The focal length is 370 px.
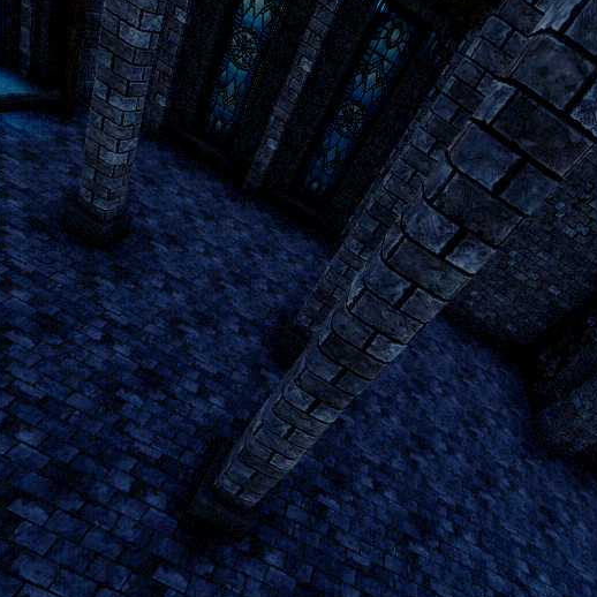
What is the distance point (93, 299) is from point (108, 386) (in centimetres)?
156

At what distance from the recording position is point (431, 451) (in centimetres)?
655

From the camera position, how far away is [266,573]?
408 centimetres

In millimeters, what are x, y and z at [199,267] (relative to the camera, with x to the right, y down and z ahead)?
(-1896, -586, 7375)

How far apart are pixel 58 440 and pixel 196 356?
6.67 feet

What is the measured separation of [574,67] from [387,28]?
8424mm

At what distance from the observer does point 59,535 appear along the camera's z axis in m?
3.63

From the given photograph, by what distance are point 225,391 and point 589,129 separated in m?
5.14

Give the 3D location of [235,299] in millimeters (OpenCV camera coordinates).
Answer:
(-1181, 20, 7184)

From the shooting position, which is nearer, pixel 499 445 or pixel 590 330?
pixel 499 445

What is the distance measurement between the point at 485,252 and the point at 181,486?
4199mm

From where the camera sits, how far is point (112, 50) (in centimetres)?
488

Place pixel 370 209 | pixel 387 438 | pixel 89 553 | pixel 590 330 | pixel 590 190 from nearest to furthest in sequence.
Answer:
pixel 89 553 < pixel 370 209 < pixel 387 438 < pixel 590 190 < pixel 590 330

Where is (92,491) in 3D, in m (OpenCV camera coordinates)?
(-2.14, 2.03, 3.99)

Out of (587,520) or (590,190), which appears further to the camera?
(590,190)

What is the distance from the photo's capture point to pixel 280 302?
7.73 metres

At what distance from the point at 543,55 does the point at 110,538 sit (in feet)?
16.4

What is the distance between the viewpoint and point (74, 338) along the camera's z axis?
5170 millimetres

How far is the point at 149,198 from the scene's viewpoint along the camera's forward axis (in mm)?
8288

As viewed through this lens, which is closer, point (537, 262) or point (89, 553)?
point (89, 553)

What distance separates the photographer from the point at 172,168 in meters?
9.69

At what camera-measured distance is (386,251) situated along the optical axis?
6.97ft

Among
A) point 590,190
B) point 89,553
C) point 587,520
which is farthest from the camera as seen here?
point 590,190
